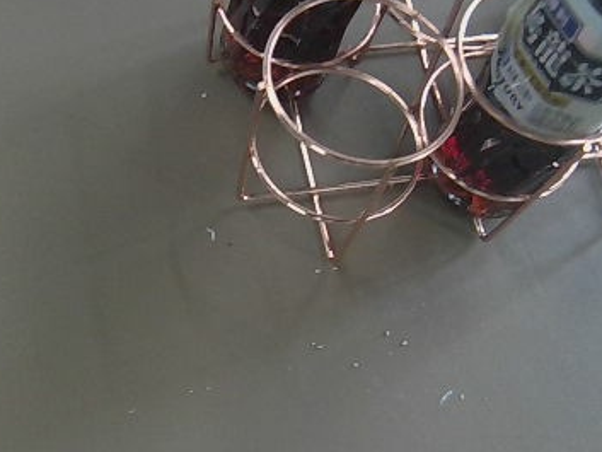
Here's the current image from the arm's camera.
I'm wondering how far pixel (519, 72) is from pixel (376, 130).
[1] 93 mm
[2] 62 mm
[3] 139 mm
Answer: [3]
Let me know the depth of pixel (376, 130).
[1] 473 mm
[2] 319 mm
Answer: [1]
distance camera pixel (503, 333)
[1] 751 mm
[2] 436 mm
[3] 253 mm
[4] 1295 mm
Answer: [2]
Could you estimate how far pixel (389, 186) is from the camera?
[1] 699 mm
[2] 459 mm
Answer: [2]
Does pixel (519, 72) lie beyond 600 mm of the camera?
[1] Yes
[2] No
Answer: [2]
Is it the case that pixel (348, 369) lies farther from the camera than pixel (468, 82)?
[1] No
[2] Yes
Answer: [2]
